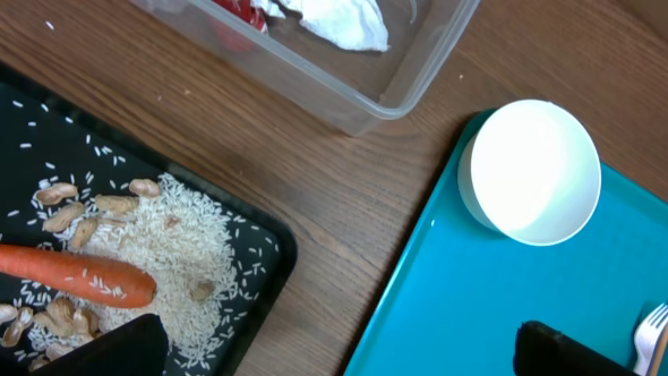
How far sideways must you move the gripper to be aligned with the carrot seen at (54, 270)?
Roughly 7.8 in left for the carrot seen at (54, 270).
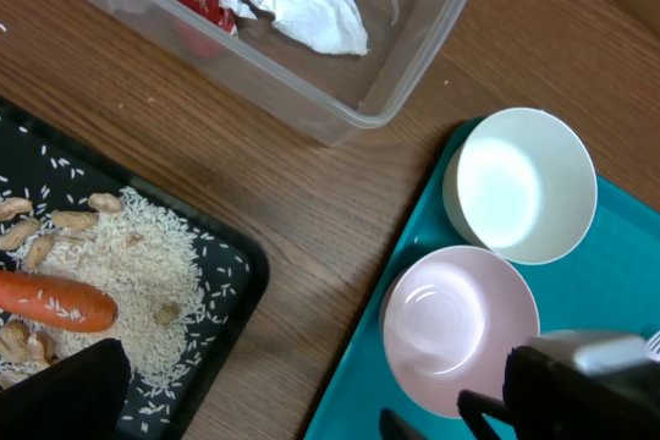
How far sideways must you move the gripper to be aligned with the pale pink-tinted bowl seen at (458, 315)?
Roughly 4.5 in right for the pale pink-tinted bowl seen at (458, 315).
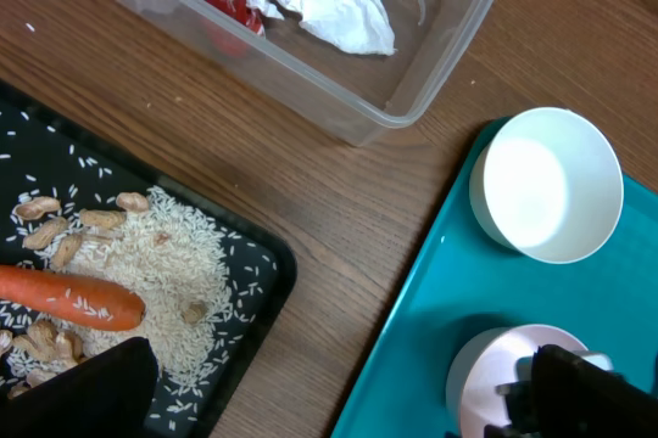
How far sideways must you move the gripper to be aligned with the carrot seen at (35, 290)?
Roughly 7.8 in left for the carrot seen at (35, 290).
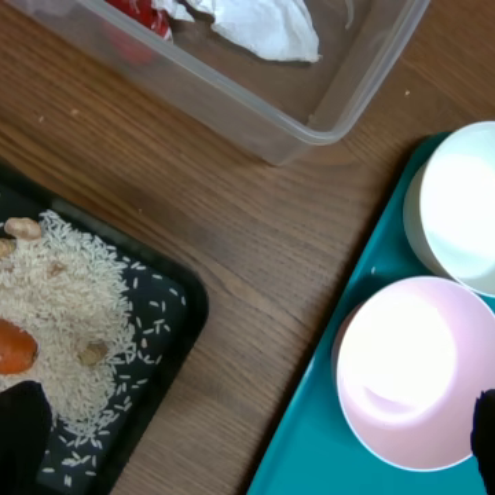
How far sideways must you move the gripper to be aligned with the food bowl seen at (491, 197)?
Roughly 7.0 in right for the food bowl seen at (491, 197).
